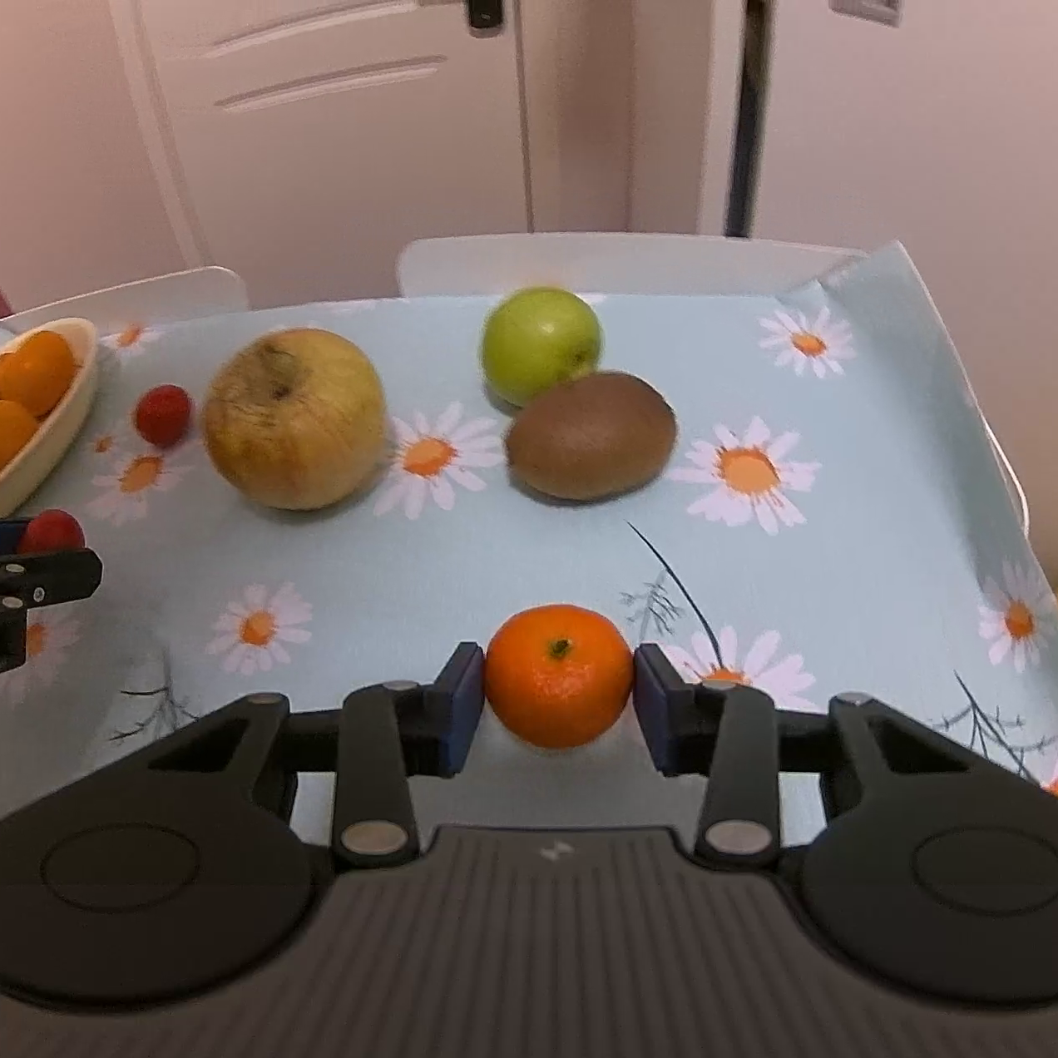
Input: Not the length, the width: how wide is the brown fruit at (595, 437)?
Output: I'd put it at 4.6 cm.
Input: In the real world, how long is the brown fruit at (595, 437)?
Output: That's around 6.5 cm.
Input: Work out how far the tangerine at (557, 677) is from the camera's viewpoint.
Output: I'd say 13.3 cm.
